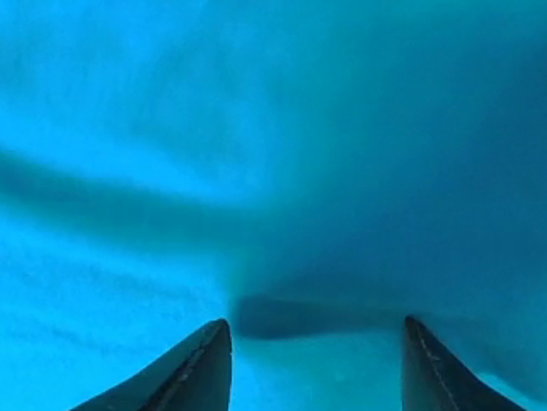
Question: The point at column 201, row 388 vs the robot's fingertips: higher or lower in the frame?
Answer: lower

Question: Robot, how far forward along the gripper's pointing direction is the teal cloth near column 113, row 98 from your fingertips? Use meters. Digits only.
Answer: 0.024

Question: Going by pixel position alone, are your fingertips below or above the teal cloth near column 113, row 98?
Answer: below

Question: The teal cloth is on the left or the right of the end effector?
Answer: left

